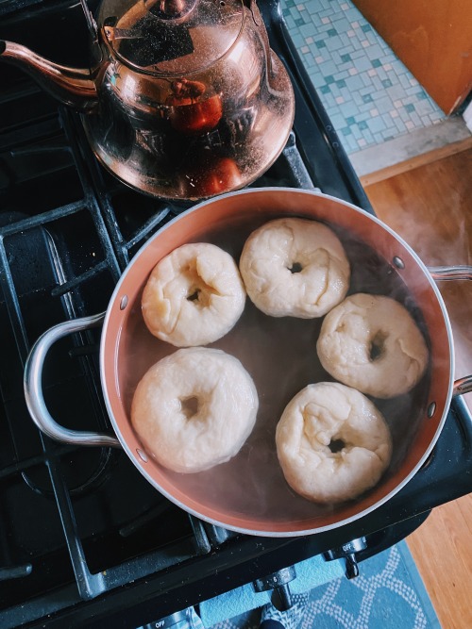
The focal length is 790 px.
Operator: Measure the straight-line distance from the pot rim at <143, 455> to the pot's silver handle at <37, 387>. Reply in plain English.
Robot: 10.9 cm or so.
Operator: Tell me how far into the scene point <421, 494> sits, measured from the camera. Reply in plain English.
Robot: I'd estimate 67.8 cm.
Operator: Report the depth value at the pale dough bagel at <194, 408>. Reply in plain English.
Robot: Estimated at 72.7 cm.
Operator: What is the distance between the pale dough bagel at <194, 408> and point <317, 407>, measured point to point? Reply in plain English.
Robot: Just about 11.6 cm.
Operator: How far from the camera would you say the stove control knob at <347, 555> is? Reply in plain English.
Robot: That's 71.1 cm.
